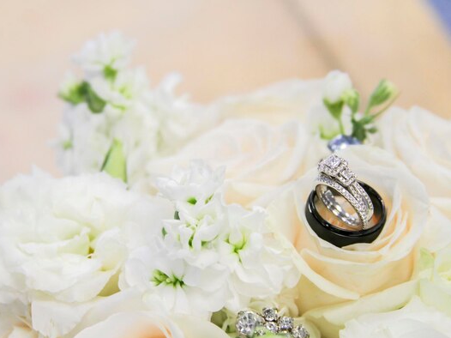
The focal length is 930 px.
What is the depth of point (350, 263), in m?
0.253
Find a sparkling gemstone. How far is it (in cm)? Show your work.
Pixel: (341, 142)
Opposite edges: (327, 146), (357, 139)
Size in pixels = sqrt((357 - 327)**2 + (146 - 139)**2) = 31 px
Real size ~ 1.0 cm
Depth = focal length * real size / size in pixels = 930 * 1.0 / 31 = 30.0 cm
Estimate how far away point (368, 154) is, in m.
0.268
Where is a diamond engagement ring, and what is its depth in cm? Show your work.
Pixel: (345, 190)
Opposite edges: (322, 159), (366, 227)
Size in pixels = sqrt((366 - 322)**2 + (227 - 159)**2) = 81 px
Real size ~ 2.2 cm
Depth = focal length * real size / size in pixels = 930 * 2.2 / 81 = 25.3 cm
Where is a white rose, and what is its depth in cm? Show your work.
Pixel: (360, 261)
Opposite edges: (300, 312), (417, 180)
Size in pixels = sqrt((417 - 300)**2 + (312 - 180)**2) = 176 px
Real size ~ 4.9 cm
Depth = focal length * real size / size in pixels = 930 * 4.9 / 176 = 25.9 cm
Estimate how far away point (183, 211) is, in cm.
24.4
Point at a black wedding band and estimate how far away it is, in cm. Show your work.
Pixel: (342, 232)
Opposite edges: (309, 224), (386, 220)
Size in pixels = sqrt((386 - 309)**2 + (224 - 220)**2) = 77 px
Real size ~ 2.1 cm
Depth = focal length * real size / size in pixels = 930 * 2.1 / 77 = 25.4 cm
